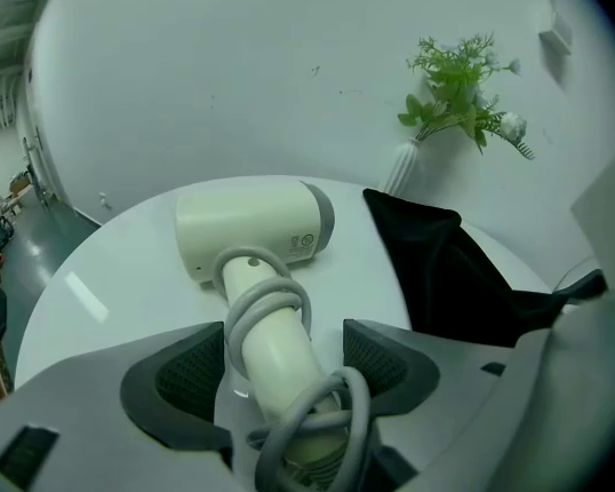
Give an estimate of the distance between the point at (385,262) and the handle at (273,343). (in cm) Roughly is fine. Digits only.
17
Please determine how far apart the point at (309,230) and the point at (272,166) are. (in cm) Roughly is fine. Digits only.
34
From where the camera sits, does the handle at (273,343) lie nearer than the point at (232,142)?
yes
